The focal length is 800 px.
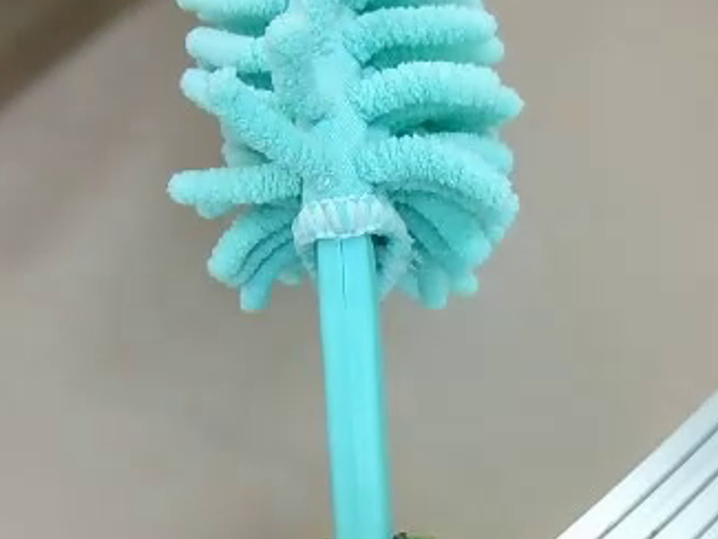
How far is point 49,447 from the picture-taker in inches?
16.65

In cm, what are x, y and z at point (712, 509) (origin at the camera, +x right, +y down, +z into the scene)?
(29.9, 19.3, 60.8)

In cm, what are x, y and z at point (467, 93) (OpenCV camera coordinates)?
(1.8, -2.8, 12.7)

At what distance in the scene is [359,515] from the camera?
123 millimetres

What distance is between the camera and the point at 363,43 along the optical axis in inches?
4.98

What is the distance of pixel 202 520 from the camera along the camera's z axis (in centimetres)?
42.7

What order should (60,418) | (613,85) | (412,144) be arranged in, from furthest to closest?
(613,85) → (60,418) → (412,144)

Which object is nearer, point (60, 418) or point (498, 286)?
point (60, 418)

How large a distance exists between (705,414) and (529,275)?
26.6 cm

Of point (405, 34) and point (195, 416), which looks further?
point (195, 416)

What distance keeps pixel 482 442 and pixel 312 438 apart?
98 mm

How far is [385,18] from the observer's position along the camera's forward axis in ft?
0.42

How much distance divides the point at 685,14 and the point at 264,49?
480 millimetres

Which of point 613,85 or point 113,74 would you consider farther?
point 613,85

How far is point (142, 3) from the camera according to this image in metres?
0.47

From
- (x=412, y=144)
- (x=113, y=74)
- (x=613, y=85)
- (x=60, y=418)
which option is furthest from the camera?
(x=613, y=85)

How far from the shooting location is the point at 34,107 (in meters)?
0.45

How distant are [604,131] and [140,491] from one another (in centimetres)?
35.5

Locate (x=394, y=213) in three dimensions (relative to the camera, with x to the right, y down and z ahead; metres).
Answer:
(0.006, -0.009, 0.126)

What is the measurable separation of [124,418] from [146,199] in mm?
126

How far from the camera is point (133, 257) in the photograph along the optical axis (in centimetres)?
44.6

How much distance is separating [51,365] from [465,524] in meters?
0.25

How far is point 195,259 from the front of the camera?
449 millimetres
